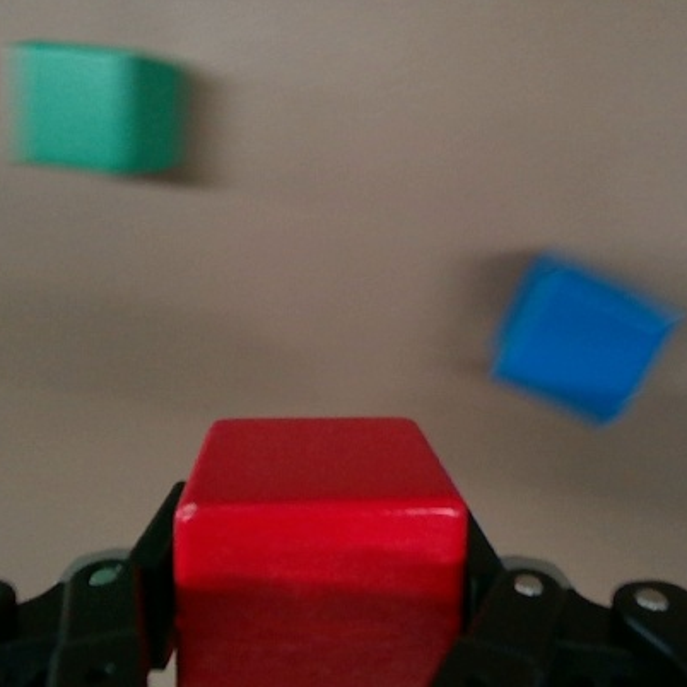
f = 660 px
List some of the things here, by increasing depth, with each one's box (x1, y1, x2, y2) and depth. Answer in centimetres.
- blue block: [492, 255, 682, 424]; 25.2 cm
- green block: [9, 41, 188, 174]; 26.7 cm

